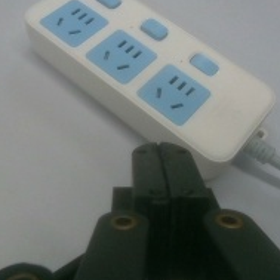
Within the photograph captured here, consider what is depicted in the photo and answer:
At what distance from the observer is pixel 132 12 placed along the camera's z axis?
0.739ft

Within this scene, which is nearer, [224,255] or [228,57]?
[224,255]

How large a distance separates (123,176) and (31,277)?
0.14m

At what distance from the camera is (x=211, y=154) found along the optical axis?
0.18 metres

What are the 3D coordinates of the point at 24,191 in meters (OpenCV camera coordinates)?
(-0.068, 0.031, 0.186)

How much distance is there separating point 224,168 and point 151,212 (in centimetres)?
11.5

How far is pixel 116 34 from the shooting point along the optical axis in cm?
21.3

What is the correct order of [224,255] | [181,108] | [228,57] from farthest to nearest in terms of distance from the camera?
[228,57] > [181,108] > [224,255]

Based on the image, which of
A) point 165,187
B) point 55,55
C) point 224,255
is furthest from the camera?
point 55,55

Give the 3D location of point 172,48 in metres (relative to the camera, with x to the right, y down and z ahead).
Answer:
(0.021, -0.060, 0.213)

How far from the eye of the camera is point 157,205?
0.08 meters

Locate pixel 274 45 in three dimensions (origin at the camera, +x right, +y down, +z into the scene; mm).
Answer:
(110, -78, 269)

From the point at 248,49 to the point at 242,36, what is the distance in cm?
1.5

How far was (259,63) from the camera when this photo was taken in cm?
25.7

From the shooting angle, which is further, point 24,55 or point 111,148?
point 24,55

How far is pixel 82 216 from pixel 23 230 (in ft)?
0.11

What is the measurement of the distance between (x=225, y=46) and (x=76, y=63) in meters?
0.13

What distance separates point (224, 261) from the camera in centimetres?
6.2

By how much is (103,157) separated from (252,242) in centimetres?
14.5

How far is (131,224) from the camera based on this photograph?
7.4 cm

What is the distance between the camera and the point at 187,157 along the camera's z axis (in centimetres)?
11.3

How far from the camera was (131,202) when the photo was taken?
87 millimetres

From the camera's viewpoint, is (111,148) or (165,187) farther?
(111,148)
